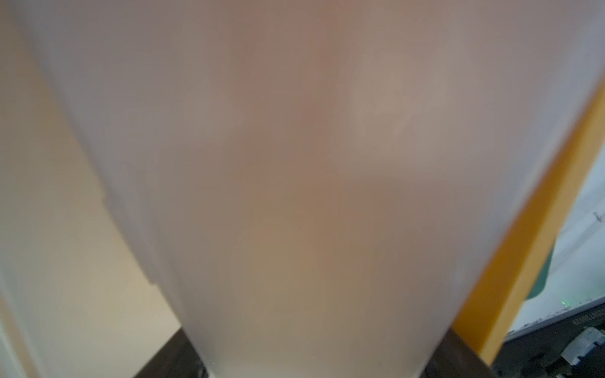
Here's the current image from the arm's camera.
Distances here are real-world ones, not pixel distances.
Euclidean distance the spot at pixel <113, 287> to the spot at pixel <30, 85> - 3 inches
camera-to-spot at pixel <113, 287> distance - 5 inches
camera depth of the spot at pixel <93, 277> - 5 inches
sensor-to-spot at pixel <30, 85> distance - 4 inches
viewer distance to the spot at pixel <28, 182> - 4 inches
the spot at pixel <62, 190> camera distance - 4 inches
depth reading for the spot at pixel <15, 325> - 5 inches
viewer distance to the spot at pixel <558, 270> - 8 inches
